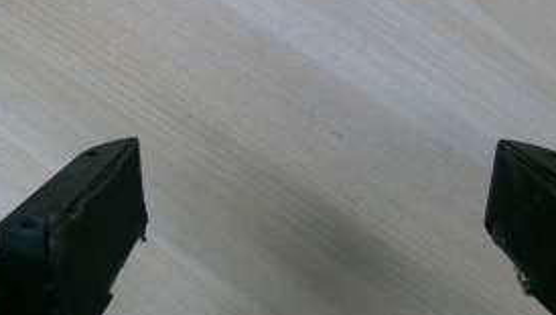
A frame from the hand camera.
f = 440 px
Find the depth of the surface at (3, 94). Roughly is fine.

15 cm

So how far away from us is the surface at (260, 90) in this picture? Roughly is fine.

15 cm

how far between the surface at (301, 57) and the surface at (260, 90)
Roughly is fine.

2 cm

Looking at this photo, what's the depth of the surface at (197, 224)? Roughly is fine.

14 cm

